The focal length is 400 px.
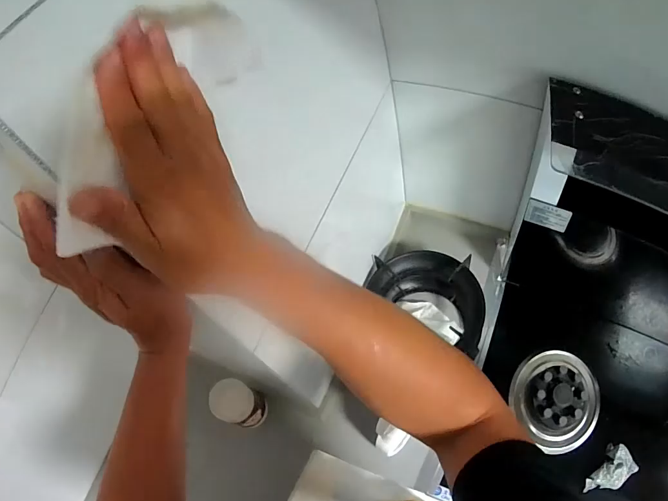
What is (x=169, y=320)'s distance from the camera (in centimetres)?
28.1

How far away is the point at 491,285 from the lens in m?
0.856

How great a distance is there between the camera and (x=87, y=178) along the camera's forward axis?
0.616ft

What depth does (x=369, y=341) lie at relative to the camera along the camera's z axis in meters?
0.293

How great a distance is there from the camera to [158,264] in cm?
23.2

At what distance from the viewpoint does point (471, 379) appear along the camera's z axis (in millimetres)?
314

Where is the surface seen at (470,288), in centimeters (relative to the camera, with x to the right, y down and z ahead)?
(26.8, 6.7, 73.9)

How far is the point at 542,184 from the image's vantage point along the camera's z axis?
562 millimetres

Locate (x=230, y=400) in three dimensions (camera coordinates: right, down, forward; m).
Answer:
(-0.194, 0.286, 0.701)

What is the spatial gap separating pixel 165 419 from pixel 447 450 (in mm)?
258

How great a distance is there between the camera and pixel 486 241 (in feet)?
3.026

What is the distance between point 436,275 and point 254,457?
1.978ft

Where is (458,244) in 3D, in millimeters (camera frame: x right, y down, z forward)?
(304, -21, 934)

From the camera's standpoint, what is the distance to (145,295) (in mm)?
259
